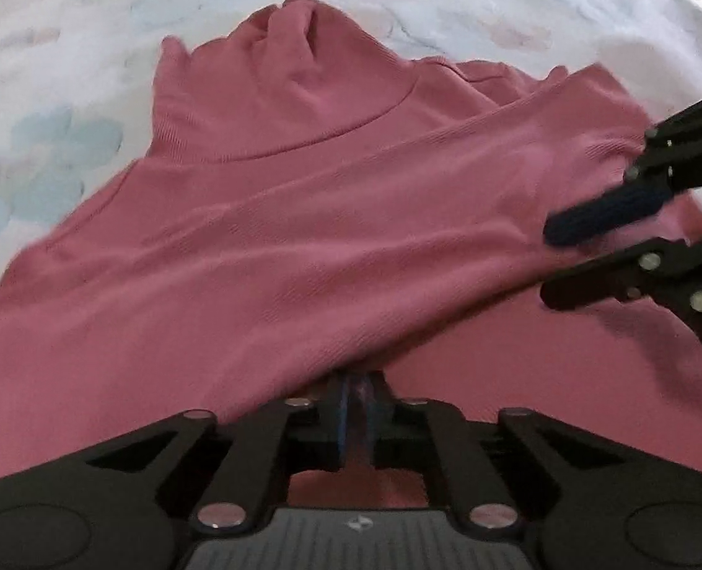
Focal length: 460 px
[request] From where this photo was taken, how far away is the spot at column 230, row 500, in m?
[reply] Approx. 0.065 metres
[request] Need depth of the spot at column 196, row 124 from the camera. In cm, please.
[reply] Approx. 24.6 centimetres
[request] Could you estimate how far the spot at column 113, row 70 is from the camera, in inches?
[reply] Approx. 12.4 inches
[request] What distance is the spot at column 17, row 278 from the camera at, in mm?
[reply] Approx. 187 millimetres
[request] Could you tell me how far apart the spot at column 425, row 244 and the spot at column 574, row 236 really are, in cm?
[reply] Approx. 6.7 centimetres
